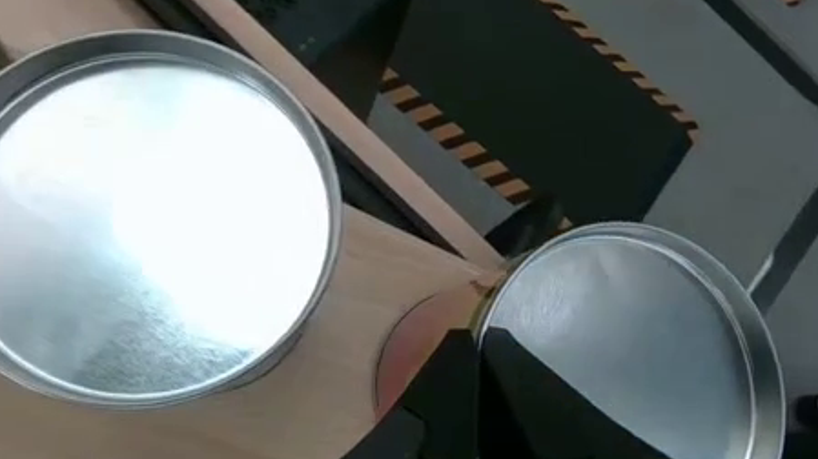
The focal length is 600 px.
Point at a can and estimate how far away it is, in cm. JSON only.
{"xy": [132, 190], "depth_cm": 10.7}
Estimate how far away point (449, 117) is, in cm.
125.6
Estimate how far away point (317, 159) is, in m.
0.117
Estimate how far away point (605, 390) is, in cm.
12.8
